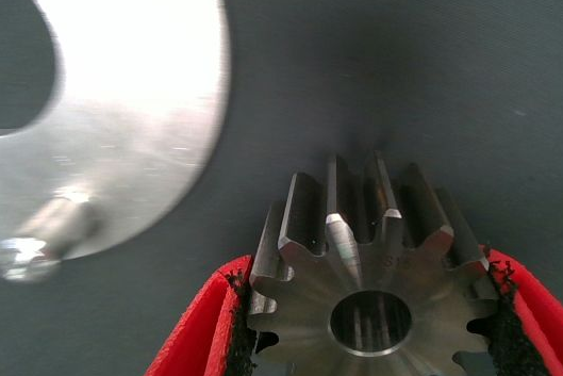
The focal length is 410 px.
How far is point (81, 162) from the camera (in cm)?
11.8
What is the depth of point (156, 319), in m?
0.151
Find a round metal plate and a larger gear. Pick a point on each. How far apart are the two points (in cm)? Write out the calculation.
Round metal plate: pixel (125, 134), depth ≈ 11.6 cm
Larger gear: pixel (370, 283), depth ≈ 7.5 cm
Offset in the image plane ≈ 7.2 cm
Depth offset = 11.6 − 7.5 = 4.1 cm
Straight-line distance = √(offset in the image plane² + depth offset²) = √(7.2² + 4.1²) = 8.3 cm
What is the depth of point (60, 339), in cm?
15.1
